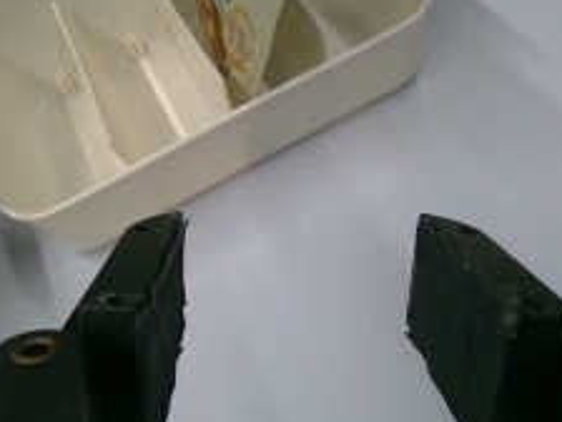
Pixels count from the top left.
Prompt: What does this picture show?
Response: It shows an open black gripper over a pale surface, near a cream compartmented container with a printed packet inside.

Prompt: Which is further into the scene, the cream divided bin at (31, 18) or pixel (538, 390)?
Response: The cream divided bin at (31, 18).

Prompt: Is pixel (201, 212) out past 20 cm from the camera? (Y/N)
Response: Y.

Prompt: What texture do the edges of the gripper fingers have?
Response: Rough and ragged

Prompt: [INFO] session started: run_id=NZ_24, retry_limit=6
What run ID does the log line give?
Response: The run ID is NZ_24.

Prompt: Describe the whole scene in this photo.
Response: A cream plastic container with dividers sits on a plain pale surface, and a packet with a printed design is tucked into one of its sections. Two dark gripper fingers reach in from the bottom of the view, with nothing held between them.

